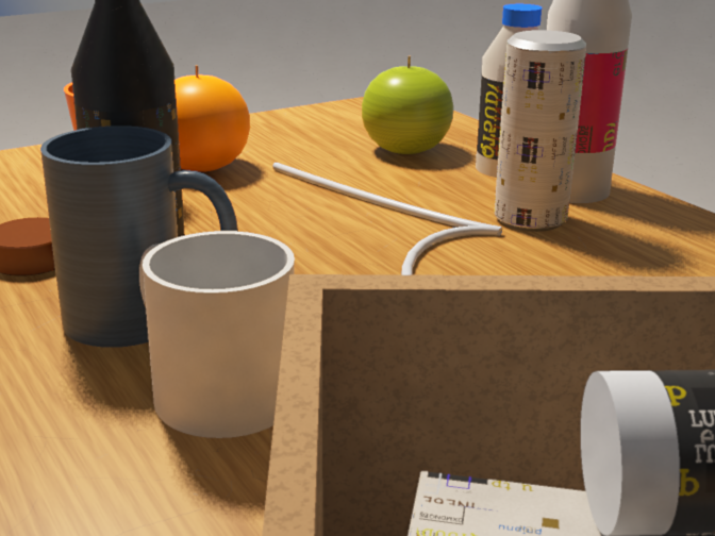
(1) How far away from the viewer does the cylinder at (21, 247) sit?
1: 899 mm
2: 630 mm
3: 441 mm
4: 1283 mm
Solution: 2
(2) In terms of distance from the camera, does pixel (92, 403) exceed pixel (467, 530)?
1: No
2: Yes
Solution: 2
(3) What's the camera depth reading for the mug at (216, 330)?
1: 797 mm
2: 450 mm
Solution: 2
